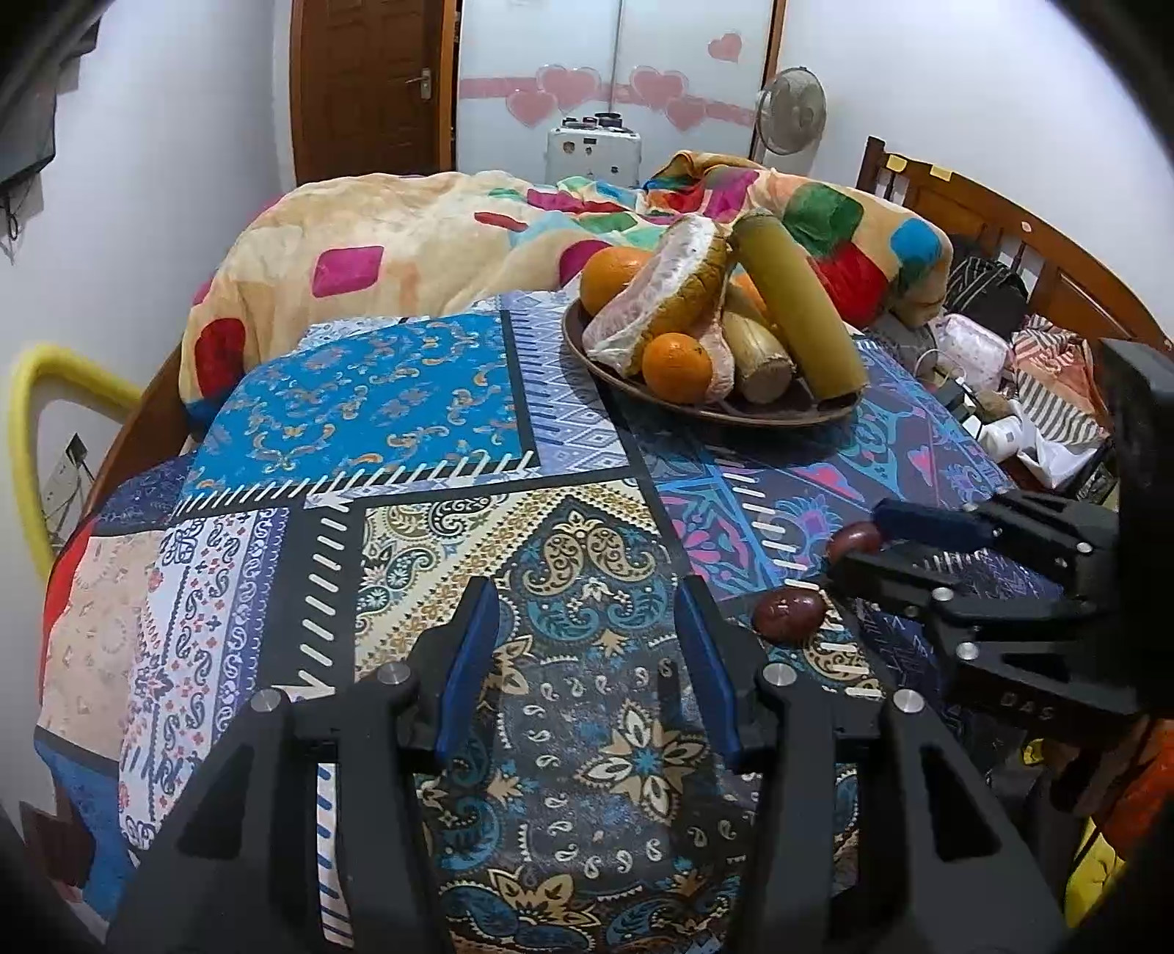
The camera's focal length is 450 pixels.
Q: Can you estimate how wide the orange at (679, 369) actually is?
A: around 1.3 in
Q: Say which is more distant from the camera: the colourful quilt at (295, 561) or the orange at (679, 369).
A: the orange
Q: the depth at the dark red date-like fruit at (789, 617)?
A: around 5.4 in
